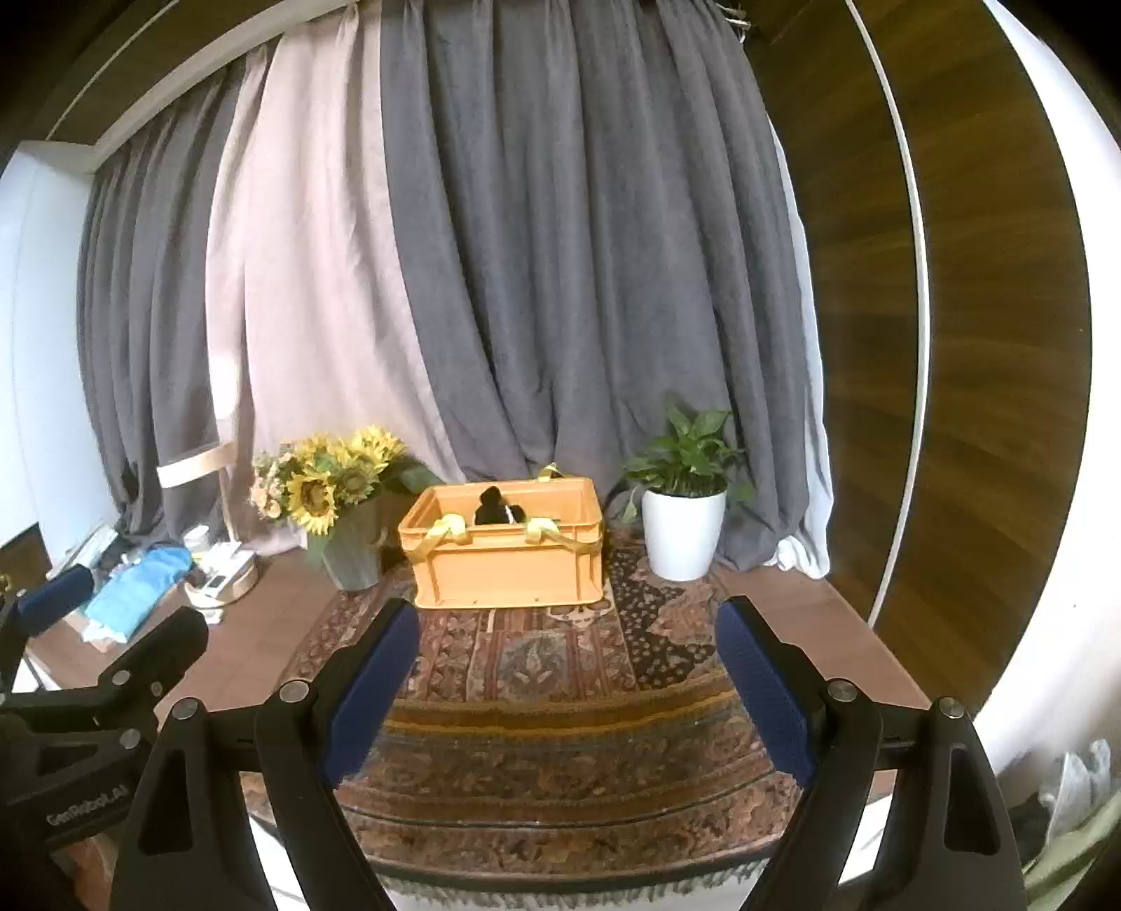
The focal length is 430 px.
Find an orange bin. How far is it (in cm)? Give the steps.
Position in the image: (464, 564)
Edges: (405, 550), (603, 538)
Size in the image = √((603 - 405)² + (550 - 538)²) = 198 px
Physical size ≈ 28.4 cm
Distance = focal length × physical size / size in the image = 430 × 28.4 / 198 = 61.7 cm
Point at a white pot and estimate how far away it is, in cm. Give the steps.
Position in the image: (679, 526)
Edges: (644, 535), (718, 536)
Size in the image = √((718 - 644)² + (536 - 535)²) = 74 px
Physical size ≈ 12.1 cm
Distance = focal length × physical size / size in the image = 430 × 12.1 / 74 = 70.3 cm
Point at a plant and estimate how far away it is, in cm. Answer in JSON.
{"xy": [691, 460], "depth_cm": 60.9}
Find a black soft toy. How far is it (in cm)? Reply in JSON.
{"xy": [492, 510], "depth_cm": 70.1}
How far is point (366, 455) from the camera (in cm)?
65.3
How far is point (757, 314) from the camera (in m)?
0.572
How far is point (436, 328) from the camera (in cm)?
69.9
